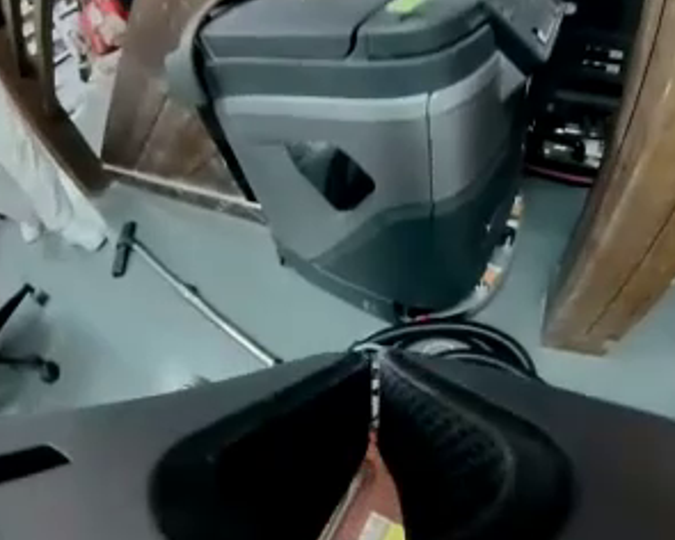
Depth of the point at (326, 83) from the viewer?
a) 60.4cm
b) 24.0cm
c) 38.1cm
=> c)
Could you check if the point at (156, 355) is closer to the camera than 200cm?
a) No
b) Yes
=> b)
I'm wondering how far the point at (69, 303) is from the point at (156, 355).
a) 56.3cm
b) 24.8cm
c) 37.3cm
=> a)
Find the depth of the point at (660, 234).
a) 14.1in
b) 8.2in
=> a)
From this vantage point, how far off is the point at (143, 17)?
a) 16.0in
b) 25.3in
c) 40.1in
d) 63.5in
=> b)
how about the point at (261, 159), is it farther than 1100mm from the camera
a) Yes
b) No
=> b)
